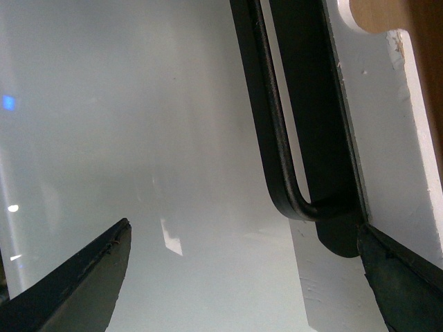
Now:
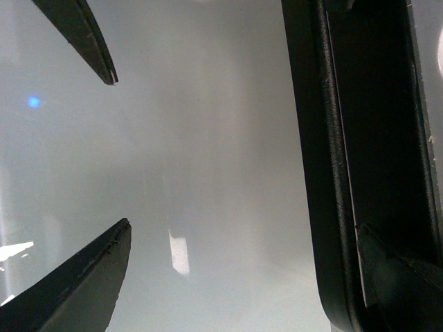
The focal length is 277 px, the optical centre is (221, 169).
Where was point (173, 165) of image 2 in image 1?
[157, 136]
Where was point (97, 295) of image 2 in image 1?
on the gripper
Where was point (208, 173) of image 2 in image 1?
[188, 143]
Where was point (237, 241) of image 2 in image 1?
[220, 202]
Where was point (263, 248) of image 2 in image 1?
[244, 209]
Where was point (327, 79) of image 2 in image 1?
[257, 21]
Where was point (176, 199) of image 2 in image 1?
[162, 166]
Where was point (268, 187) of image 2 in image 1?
[244, 155]
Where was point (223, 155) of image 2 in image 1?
[201, 127]
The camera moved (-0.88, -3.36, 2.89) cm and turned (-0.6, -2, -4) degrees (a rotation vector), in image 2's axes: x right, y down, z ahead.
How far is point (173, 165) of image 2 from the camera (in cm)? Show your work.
In image 1: (157, 136)
Lens distortion: small
With the camera's turn undone = (157, 136) rotated by (0.6, 2, 4) degrees = (170, 129)
Shift in y = 129 - 165 = -36 px
Pixels from centre = 129 - 169 = -40 px
Depth = (focal length · move down - pixels from centre · move ahead) / shift = (277 · (-3.36) - (-40) · 2.89) / (-36) = (-930.72 - (-115.6)) / (-36) = -815.12 / (-36) = 22.6 cm
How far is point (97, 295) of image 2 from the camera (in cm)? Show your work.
In image 1: it moves with the camera, so can't triangulate
Depth ≈ 7.8 cm
